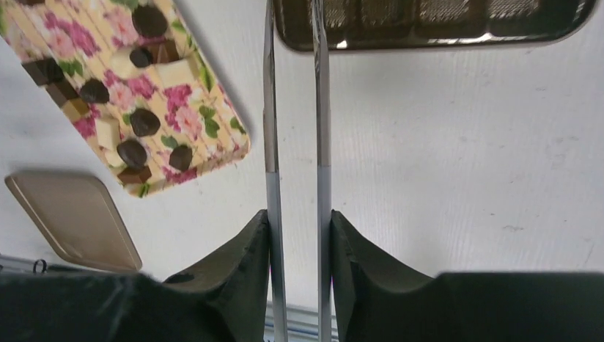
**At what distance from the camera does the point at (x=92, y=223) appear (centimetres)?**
49.4

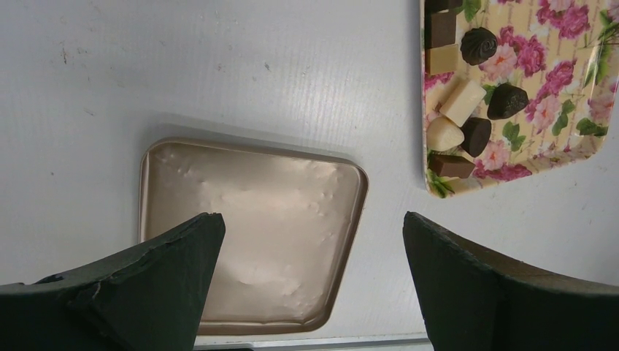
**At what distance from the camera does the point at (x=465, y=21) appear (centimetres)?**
25.8

